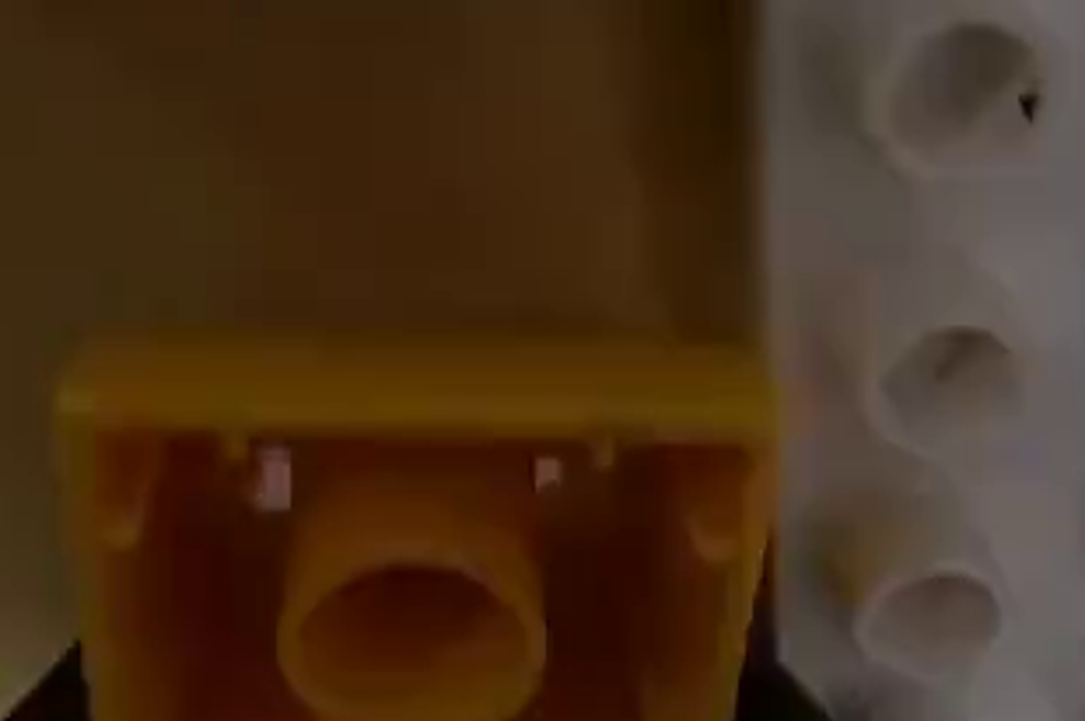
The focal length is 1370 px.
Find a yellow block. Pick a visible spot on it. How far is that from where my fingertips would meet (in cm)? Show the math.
Where the fingertips would meet: at (411, 666), depth ≈ 9.5 cm
Yellow block: at (411, 491), depth ≈ 6.6 cm
Ahead = object depth - fingertip depth = 6.6 - 9.5 = -2.9 cm
Right of the fingertips ≈ 0.0 cm
Down from the fingertips ≈ -1.9 cm
Distance = √(ahead² + right² + down²) = √((-2.9)² + 0.0² + (-1.9)²) = 3.5 cm
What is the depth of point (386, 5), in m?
0.074
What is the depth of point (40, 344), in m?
0.084
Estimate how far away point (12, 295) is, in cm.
8.2
